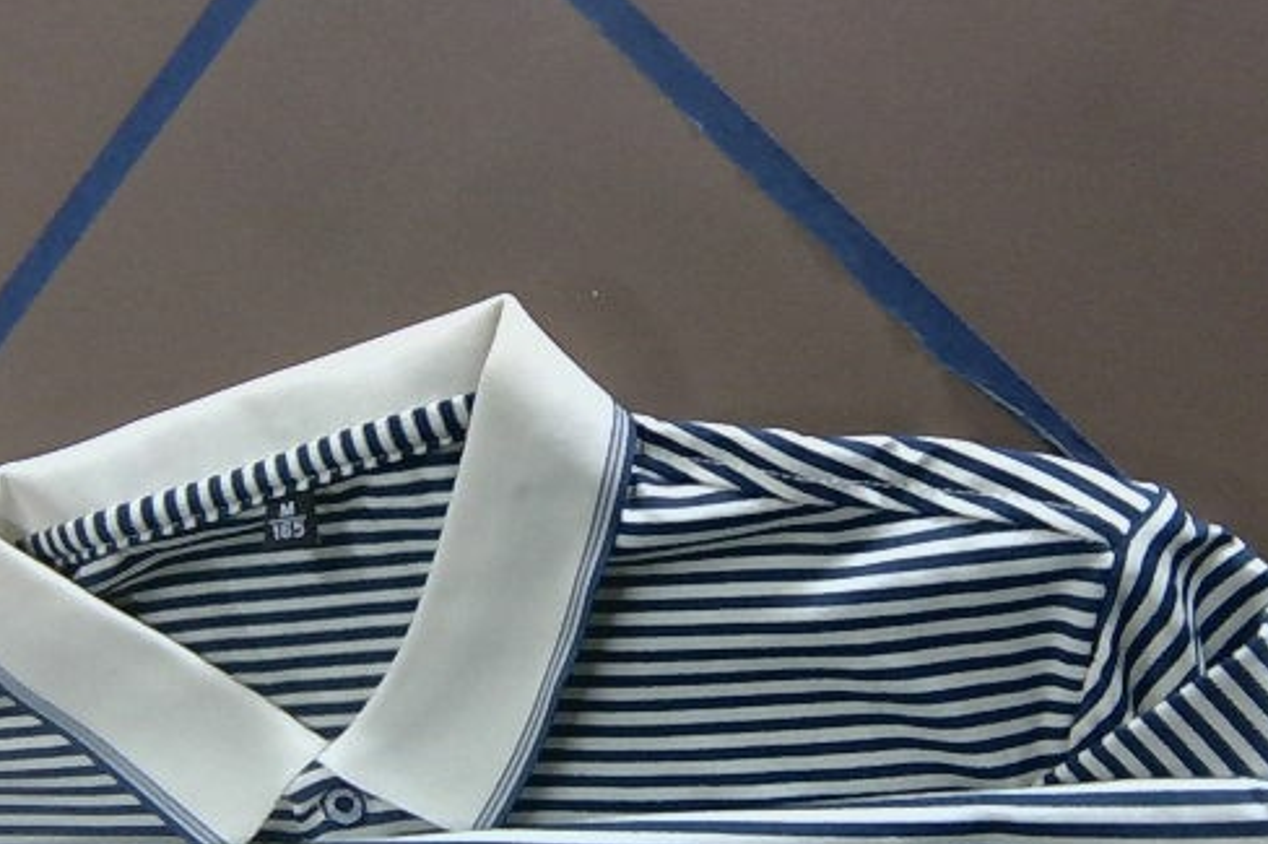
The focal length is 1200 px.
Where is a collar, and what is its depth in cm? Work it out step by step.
Position in the image: (445, 738)
Opposite edges: (250, 381), (394, 804)
Span in the image = √((394 − 250)² + (804 − 381)²) = 447 px
Actual span ≈ 11.2 cm
Distance = focal length × actual span ÷ span in the image = 1200 × 11.2 ÷ 447 = 30.1 cm
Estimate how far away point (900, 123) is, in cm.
26.5
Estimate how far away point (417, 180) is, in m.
0.297
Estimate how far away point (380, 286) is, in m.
0.301
